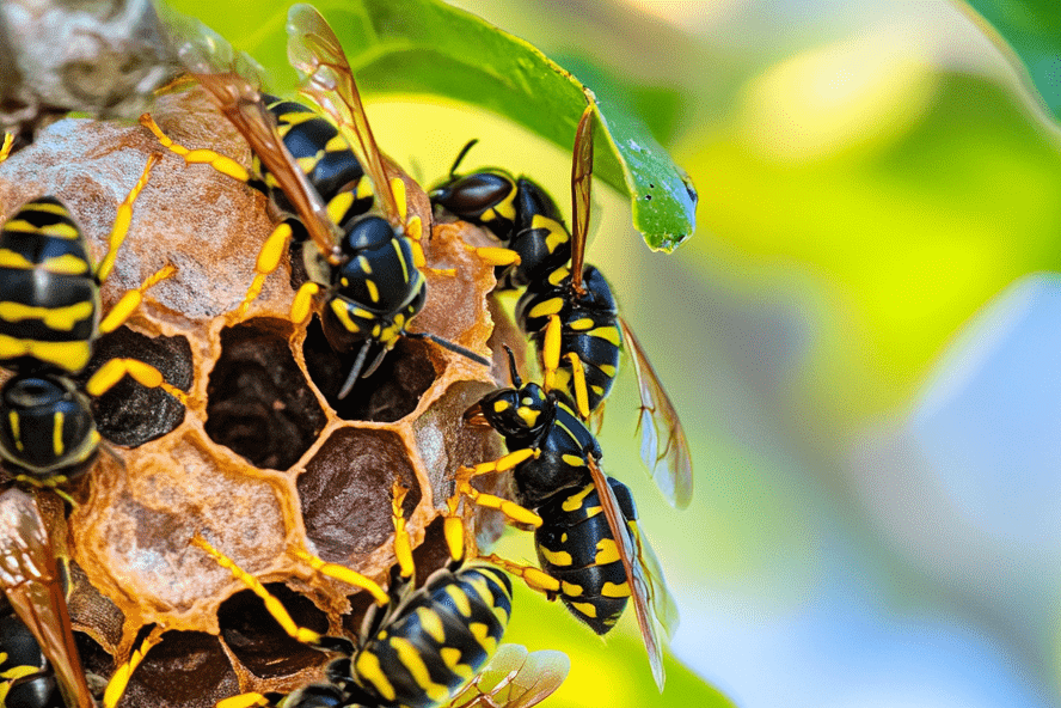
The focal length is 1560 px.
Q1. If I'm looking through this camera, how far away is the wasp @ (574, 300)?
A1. The depth of the wasp @ (574, 300) is 6.0 centimetres.

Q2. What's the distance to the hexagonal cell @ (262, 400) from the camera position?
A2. The distance between the lens and the hexagonal cell @ (262, 400) is 5.4 centimetres.

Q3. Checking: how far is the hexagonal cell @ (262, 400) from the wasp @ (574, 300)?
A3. The distance of the hexagonal cell @ (262, 400) from the wasp @ (574, 300) is about 1.3 centimetres.

